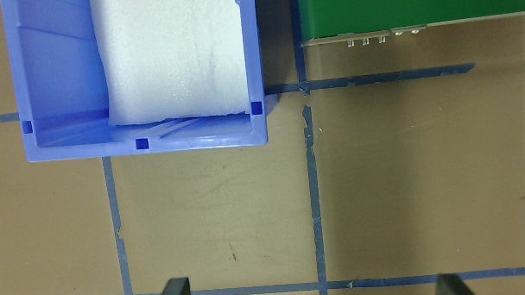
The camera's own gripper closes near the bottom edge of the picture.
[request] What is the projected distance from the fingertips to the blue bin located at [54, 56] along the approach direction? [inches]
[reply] 8.3 inches ahead.
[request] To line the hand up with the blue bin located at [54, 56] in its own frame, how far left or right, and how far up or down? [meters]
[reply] Move 0.214 meters left and 0.111 meters up.
